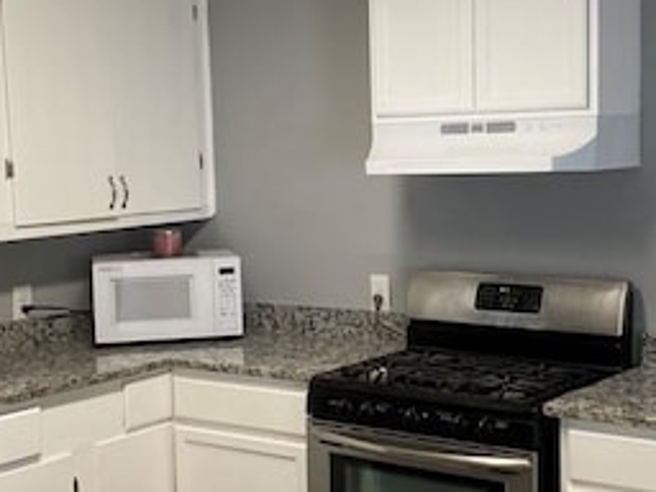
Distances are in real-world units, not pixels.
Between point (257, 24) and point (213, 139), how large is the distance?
0.45 m

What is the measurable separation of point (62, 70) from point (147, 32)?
0.40 metres

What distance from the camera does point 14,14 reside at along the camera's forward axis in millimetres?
3678

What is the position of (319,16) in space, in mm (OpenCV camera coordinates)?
(-31, -766, 4087)

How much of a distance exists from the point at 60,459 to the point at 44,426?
113 millimetres

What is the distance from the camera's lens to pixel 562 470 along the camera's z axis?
3.06 m

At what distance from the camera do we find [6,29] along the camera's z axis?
3.65m

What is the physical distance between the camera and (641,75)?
344 centimetres

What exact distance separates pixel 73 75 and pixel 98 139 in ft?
0.73

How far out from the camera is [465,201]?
3.81 meters

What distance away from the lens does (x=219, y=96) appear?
4383 mm

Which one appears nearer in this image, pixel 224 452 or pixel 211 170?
pixel 224 452

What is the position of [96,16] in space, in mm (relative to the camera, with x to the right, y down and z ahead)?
(-747, -738, 3929)

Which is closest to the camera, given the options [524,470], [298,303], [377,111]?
[524,470]

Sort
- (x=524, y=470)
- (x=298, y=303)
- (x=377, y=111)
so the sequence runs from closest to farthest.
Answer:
1. (x=524, y=470)
2. (x=377, y=111)
3. (x=298, y=303)

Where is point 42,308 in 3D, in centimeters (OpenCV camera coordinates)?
(-97, 21, 412)

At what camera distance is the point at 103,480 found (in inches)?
141

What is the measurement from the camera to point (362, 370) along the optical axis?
349 centimetres

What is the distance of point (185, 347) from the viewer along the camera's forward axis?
3.99 m

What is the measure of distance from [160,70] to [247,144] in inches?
16.0

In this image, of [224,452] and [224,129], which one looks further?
[224,129]

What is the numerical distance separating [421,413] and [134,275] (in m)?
1.24
